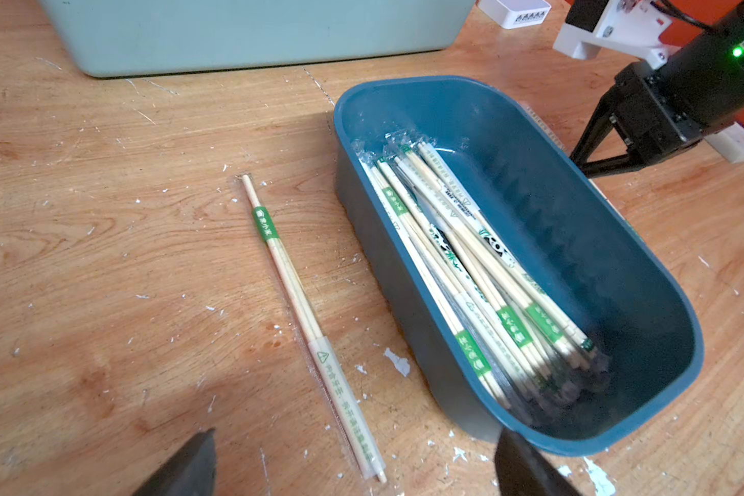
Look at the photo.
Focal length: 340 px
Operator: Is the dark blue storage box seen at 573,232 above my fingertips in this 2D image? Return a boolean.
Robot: True
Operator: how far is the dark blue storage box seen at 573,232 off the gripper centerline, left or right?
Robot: Right: 6.5 inches
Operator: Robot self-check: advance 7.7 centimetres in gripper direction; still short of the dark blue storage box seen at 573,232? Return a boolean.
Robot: True
